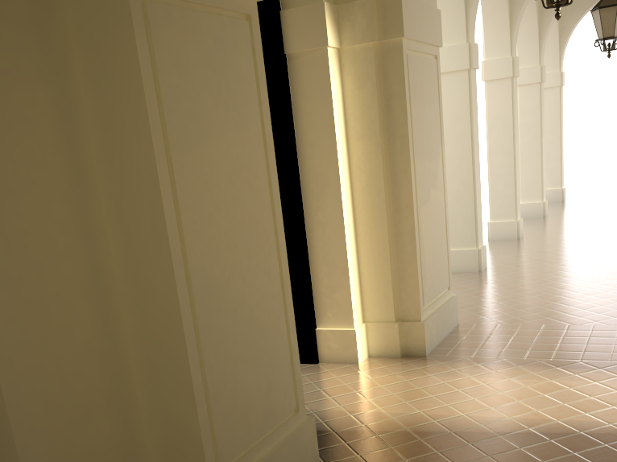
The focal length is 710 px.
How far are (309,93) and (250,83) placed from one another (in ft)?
10.1

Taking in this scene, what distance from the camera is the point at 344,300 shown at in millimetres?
8347

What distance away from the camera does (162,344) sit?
14.3 feet

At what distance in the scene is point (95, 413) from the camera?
4.17 meters

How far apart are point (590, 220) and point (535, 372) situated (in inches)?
475

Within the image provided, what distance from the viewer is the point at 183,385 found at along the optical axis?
4347 millimetres

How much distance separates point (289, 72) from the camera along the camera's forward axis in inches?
324

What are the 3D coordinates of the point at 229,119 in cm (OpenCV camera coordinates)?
(-52, -72, 489)

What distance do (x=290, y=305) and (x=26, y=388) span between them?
225 centimetres

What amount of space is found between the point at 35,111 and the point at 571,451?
452 centimetres

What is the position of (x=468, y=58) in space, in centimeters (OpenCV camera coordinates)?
(276, -293, 1285)

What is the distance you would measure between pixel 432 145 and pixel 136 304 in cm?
541

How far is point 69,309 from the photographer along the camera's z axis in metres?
4.07

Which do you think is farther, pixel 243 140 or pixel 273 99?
pixel 273 99

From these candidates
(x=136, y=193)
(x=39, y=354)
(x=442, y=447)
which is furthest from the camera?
(x=442, y=447)

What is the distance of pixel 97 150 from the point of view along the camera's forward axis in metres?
4.34

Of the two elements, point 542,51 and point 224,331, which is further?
point 542,51

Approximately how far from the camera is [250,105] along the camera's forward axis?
5.13 meters

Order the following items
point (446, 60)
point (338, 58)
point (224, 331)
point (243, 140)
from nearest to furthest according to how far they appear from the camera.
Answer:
1. point (224, 331)
2. point (243, 140)
3. point (338, 58)
4. point (446, 60)

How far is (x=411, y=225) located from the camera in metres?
8.27

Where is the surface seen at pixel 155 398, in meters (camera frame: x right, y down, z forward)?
(-0.99, 1.07, 4.47)

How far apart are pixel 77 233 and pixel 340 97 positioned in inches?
183

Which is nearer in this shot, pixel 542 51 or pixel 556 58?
pixel 542 51
